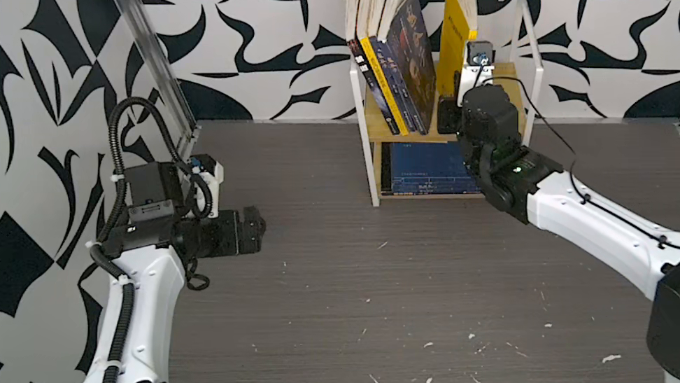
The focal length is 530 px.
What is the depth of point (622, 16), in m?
1.089
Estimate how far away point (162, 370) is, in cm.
47.1
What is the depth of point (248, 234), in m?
0.770
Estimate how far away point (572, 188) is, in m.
0.617
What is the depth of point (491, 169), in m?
0.666
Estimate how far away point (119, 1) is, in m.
1.012
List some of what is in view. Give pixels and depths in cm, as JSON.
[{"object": "black book leaning on shelf", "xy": [368, 72], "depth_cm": 82.5}]
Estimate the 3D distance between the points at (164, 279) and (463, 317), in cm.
54.7
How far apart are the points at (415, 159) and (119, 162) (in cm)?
55.0
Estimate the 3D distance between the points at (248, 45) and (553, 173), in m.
0.768
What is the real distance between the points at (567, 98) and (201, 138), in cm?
86.2
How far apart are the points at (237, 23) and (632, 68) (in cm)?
86.7
